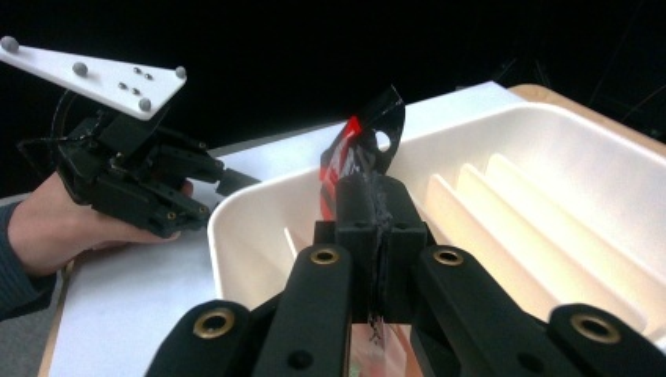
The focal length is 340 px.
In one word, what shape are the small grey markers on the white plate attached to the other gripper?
Round
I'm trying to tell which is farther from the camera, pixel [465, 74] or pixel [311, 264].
pixel [465, 74]
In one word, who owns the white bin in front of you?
Unknown
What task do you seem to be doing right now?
Moving a packet at the bin
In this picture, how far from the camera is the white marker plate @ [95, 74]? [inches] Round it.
7
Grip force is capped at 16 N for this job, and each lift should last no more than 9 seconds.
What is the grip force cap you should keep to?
16 N
